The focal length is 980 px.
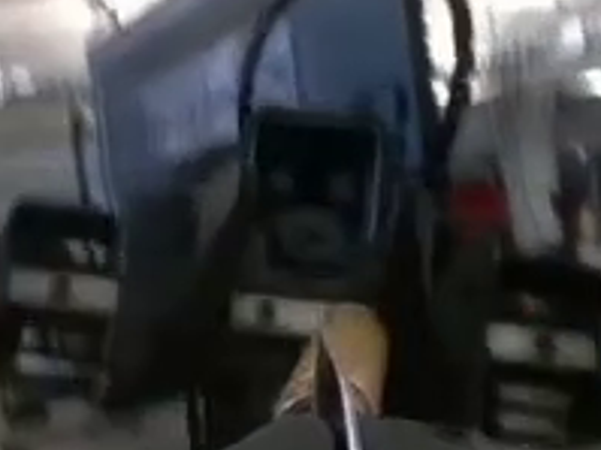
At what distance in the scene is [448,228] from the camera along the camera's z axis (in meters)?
0.289

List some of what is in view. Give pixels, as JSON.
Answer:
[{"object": "wooden handle", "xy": [348, 357]}]

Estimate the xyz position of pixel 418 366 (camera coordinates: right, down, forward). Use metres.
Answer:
(0.031, 0.038, 0.263)

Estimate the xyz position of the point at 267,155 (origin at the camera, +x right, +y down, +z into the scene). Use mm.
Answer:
(-11, -22, 322)

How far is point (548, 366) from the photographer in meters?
0.283

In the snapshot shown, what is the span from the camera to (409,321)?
266mm

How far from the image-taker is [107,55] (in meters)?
1.322

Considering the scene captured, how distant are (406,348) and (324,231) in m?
0.060

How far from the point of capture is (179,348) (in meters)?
0.263

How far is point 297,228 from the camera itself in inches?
12.11

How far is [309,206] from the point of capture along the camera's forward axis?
1.036 feet

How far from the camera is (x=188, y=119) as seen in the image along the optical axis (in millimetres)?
1162

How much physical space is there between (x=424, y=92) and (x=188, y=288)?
616 mm
